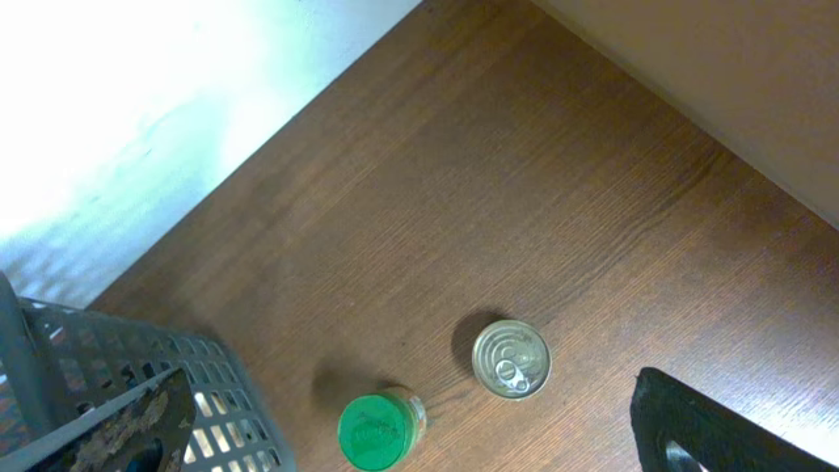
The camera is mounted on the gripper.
Pushing the small round metal can at 511,354 over toward the green-lidded jar at 383,421: right or left, camera view?
left

As a shutter curtain closes across the frame starting from the left, which is hidden last, the small round metal can at 511,354 or the green-lidded jar at 383,421?
the small round metal can

